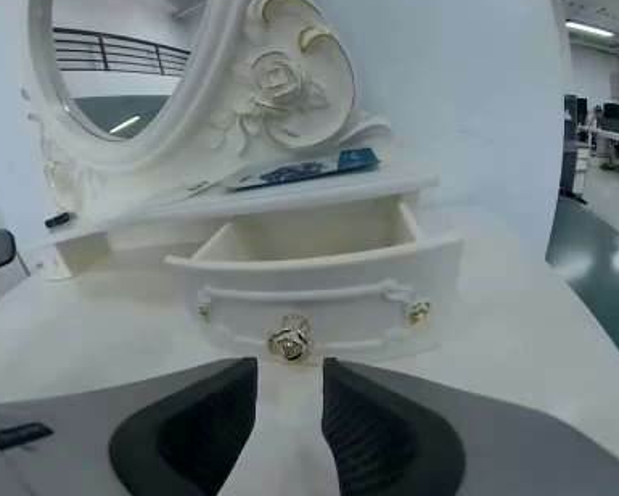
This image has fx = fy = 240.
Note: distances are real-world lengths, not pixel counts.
(1) What is the distance between the spot at (x=476, y=121) and the spot at (x=460, y=95), measured point to point?
Solution: I'd say 4.0 cm.
(2) What is the distance between the spot at (x=190, y=57) and the spot at (x=235, y=90), measured point to point?
Solution: I'd say 7.1 cm.
(3) What is the distance between the spot at (x=468, y=126) and the spot at (x=372, y=18), measured point to point?
Solution: I'd say 18.0 cm.
(4) How far away does the spot at (x=468, y=126) sit from the point where this was shot?
Solution: Looks like 26.6 cm.
(5) Estimate how far from the lens the spot at (x=235, y=90) is.
Solution: About 24.9 cm.
(6) quick check: the spot at (x=476, y=121) or the spot at (x=372, y=18) closer to cam?
Solution: Pretty sure it's the spot at (x=372, y=18).
